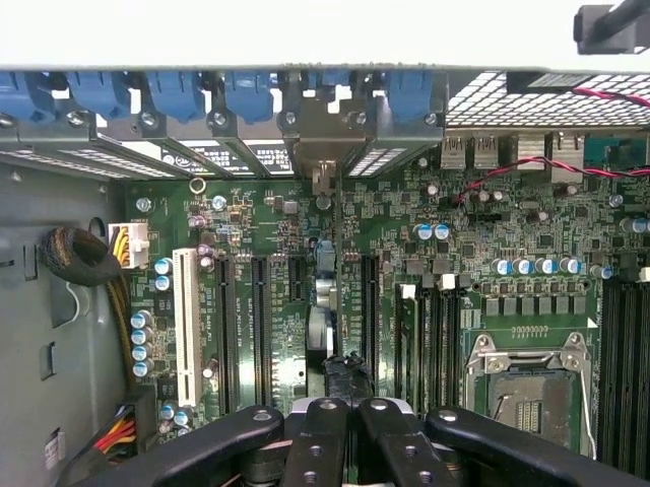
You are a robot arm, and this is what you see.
Query: Between the point at (141, 157) and the point at (459, 28), which is at greater depth? Format: JSON
Result: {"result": "point at (141, 157)"}
Query: Between the point at (268, 302) and the point at (496, 115), which is at greater depth? Format: JSON
Result: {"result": "point at (268, 302)"}
Query: Between the point at (186, 224) and the point at (366, 58), which is at greater depth? Format: JSON
Result: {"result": "point at (186, 224)"}
Query: Find the depth of the point at (544, 207). In centimeters, please. A rough figure will do. Format: JSON
Result: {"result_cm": 23}
